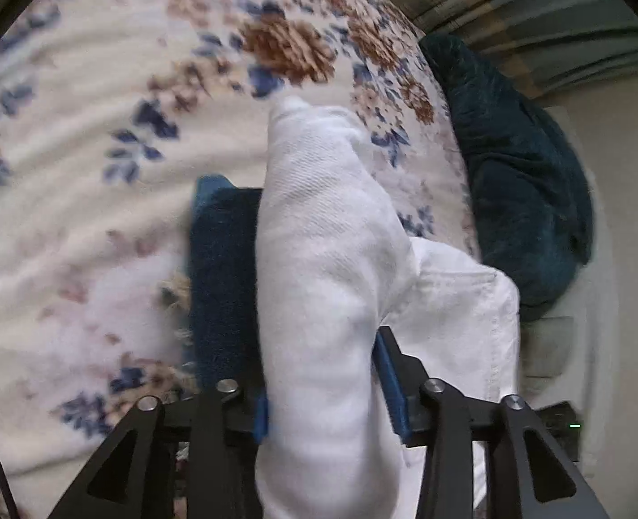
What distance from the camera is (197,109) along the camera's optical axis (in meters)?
0.22

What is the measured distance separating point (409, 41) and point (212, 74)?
22.61 inches

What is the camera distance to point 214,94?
225mm

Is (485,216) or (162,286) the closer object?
(162,286)

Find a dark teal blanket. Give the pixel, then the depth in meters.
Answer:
(528, 203), 0.465 meters

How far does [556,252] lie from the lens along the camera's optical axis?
19.39 inches

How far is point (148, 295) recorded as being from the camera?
0.18 meters

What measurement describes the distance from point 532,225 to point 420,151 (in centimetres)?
30.9

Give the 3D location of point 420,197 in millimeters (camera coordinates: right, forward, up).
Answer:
(171, 436, 106)

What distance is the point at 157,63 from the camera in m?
0.18

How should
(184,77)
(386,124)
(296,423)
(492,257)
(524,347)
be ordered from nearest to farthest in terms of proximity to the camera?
(296,423)
(184,77)
(386,124)
(492,257)
(524,347)

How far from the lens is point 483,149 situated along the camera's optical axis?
1.796ft

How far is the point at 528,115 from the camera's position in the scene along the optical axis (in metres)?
0.57

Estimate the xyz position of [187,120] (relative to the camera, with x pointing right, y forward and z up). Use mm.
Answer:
(-124, 213, 130)

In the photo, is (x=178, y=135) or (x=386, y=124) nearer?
(x=178, y=135)

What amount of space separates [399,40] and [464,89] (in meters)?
0.22

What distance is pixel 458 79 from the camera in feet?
1.80

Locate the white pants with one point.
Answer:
(326, 270)

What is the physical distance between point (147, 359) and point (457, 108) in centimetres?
80.0

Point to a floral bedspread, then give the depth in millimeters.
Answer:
(102, 180), 154 millimeters
